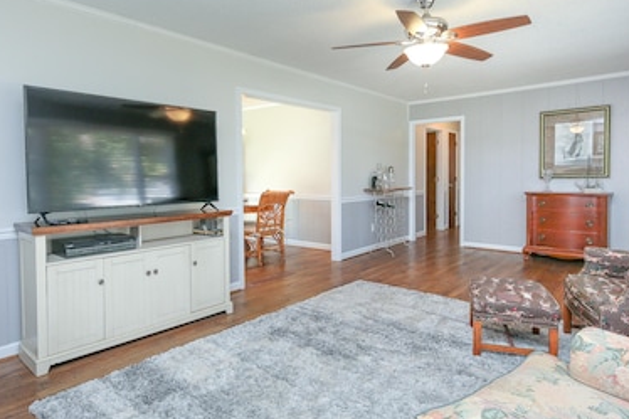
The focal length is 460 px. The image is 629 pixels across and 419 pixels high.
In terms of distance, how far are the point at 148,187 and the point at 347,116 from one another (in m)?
3.41

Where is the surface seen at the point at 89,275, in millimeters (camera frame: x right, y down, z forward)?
(-1447, 436, 2990)

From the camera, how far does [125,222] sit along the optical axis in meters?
3.17

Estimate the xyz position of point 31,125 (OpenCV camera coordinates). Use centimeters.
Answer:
(-171, -49, 291)

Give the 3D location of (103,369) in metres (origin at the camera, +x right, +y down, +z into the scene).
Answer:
(-1.30, 0.99, 2.79)

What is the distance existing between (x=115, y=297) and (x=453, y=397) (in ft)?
7.44

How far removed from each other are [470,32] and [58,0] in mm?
2775

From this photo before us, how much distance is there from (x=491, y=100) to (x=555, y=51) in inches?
82.0

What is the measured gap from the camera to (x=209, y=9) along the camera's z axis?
351 centimetres

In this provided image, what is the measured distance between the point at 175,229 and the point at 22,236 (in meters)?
1.20

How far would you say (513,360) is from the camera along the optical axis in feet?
8.98

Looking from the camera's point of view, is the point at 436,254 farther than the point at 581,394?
Yes

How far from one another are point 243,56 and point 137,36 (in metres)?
1.13

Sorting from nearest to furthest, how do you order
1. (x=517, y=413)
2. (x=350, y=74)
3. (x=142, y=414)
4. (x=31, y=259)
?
(x=517, y=413)
(x=142, y=414)
(x=31, y=259)
(x=350, y=74)

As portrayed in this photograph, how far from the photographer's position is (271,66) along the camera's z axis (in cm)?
500

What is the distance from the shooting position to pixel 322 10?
139 inches

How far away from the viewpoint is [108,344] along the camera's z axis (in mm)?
3083

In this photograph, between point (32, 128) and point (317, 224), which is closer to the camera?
point (32, 128)

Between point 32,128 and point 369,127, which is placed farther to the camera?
point 369,127

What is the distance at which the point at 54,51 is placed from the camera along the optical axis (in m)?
3.31

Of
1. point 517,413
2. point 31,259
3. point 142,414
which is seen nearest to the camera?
point 517,413

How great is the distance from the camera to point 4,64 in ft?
10.1

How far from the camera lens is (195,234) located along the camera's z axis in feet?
12.9
